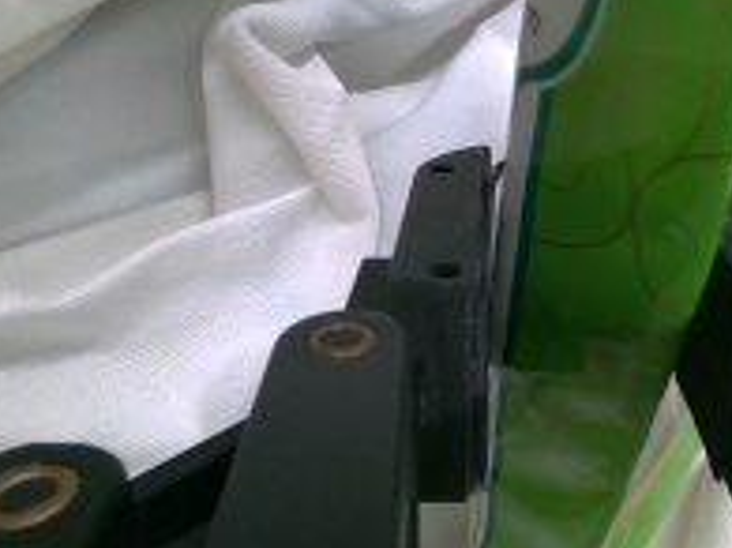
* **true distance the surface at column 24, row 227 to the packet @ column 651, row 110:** 4.5 inches.
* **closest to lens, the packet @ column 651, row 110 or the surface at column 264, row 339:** The packet @ column 651, row 110.
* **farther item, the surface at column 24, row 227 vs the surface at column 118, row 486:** The surface at column 24, row 227.
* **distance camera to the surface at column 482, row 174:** 4.3 inches.
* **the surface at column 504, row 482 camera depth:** 3.9 inches.
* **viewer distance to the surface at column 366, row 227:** 6.2 inches.
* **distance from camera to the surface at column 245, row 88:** 6.1 inches.
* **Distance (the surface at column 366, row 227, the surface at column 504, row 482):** 2.7 inches.
